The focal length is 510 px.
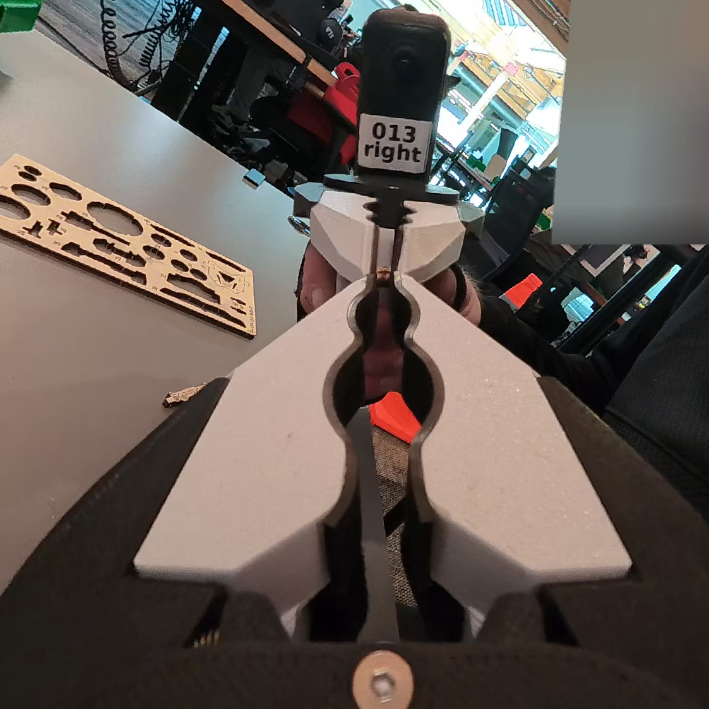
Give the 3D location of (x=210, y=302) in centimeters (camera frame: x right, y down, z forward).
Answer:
(-9.1, -3.5, 33.8)

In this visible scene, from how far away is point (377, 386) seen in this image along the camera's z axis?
0.271 m

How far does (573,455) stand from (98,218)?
0.345m

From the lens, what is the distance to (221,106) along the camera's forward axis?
2.461 meters

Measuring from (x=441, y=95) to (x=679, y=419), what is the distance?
0.202 m

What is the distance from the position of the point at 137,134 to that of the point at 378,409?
1331mm

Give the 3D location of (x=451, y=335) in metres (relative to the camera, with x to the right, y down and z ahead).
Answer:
(0.021, -0.004, 0.105)

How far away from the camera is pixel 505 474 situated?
75mm

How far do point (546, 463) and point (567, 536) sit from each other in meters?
0.013

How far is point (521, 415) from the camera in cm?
8.5

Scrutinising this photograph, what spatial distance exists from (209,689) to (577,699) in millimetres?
35

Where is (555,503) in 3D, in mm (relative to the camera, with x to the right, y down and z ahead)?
(29, 21, 71)

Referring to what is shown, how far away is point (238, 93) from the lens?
88.11 inches

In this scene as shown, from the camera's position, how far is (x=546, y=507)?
0.070 metres

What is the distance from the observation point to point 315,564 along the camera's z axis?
0.071 metres

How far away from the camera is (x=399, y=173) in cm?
28.9

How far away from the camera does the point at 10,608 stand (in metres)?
0.064
